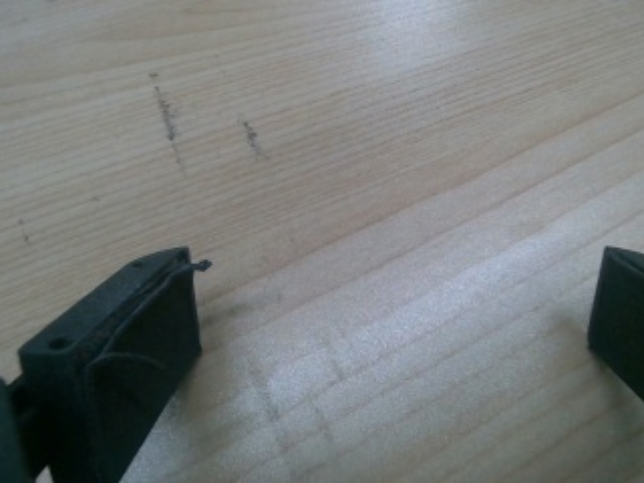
Operator: what depth is the surface at column 457, row 55 at
Give it in cm.
Robot: 13.9 cm
Operator: Of the surface at column 220, row 49 and the surface at column 634, row 308, which one is farther from the camera?
Robot: the surface at column 220, row 49
Operator: Checking: how far is the surface at column 135, row 37 from my camera right now (cm)?
Robot: 15.0 cm
Operator: What's the range from the camera to the surface at column 331, row 85 (cm)?
Robot: 13.6 cm
Operator: Could you estimate how far the surface at column 182, row 141 is from the camera (cm)?
Robot: 12.8 cm
Operator: Roughly how far is the surface at column 331, row 85 from the surface at column 135, row 37 in the actual scene (cm)?
Robot: 7.0 cm
Operator: Could you estimate how far the surface at column 190, row 316 is from the camera (cm)?
Robot: 8.5 cm
